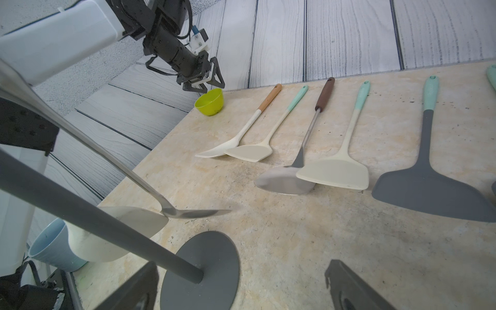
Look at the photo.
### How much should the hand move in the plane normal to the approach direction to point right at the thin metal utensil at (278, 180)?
right 5.4 centimeters, then down 6.5 centimeters

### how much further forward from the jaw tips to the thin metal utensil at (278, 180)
19.0 centimeters

